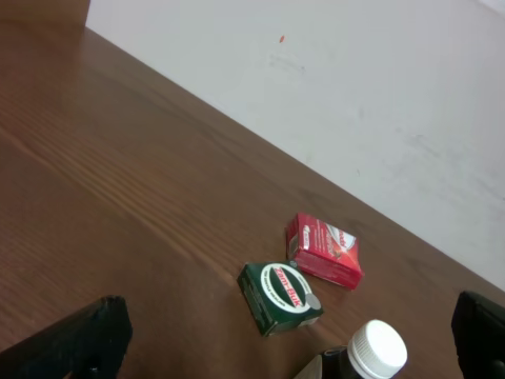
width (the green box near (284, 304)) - 6.1 cm
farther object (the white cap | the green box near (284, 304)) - the green box
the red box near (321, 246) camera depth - 38.4 cm
